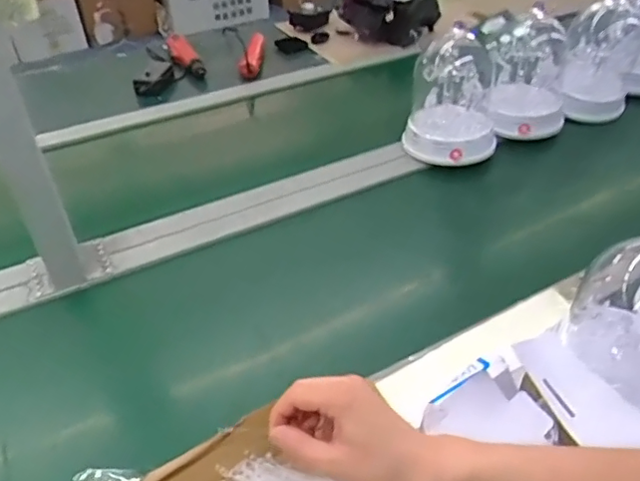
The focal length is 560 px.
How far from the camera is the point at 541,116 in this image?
952 millimetres

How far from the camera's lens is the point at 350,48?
4.004 feet

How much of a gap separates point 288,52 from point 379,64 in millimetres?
222

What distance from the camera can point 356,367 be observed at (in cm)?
134.0

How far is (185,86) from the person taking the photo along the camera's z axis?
1180 mm

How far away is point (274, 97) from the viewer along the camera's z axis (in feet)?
3.77

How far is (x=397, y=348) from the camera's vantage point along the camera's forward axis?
4.434 feet

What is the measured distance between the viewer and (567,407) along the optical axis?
1.623 ft

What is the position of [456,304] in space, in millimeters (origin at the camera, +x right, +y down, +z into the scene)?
(318, 150, 1310)

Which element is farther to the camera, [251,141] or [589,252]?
[589,252]

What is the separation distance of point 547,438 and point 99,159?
2.872 ft

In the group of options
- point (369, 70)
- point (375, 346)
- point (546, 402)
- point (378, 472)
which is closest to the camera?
point (378, 472)

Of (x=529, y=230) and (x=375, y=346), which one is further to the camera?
(x=375, y=346)

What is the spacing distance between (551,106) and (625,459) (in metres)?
0.69

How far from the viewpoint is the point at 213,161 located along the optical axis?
47.43 inches

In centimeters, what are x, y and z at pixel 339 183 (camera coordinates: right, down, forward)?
(3.3, -9.6, 94.0)

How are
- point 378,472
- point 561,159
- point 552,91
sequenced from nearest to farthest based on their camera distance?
point 378,472 < point 552,91 < point 561,159

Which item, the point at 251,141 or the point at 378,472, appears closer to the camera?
the point at 378,472

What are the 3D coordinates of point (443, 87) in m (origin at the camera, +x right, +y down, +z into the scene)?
(0.205, -0.254, 0.932)

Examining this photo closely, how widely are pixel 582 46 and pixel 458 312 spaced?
0.64m

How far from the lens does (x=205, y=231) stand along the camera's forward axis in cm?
81.7

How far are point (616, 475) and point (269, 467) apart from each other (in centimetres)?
28.8

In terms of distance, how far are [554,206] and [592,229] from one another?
214 millimetres
